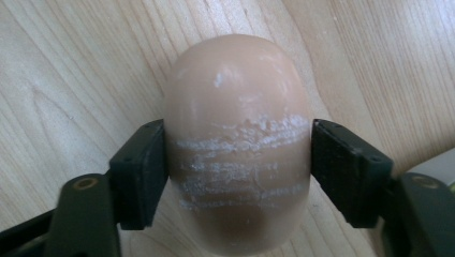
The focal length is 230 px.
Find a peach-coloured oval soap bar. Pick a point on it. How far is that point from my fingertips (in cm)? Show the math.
Where the fingertips would meet: at (245, 141), depth ≈ 11.2 cm
Peach-coloured oval soap bar: at (237, 114), depth ≈ 7.2 cm
Forward = object depth − fingertip depth = 7.2 − 11.2 = -4.0 cm
Right of the fingertips ≈ -0.6 cm
Down from the fingertips ≈ -1.1 cm
Total distance = √(forward² + right² + down²) = √((-4.0)² + (-0.6)² + (-1.1)²) = 4.2 cm
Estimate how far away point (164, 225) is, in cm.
11.2
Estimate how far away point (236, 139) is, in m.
0.072
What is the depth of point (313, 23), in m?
0.106
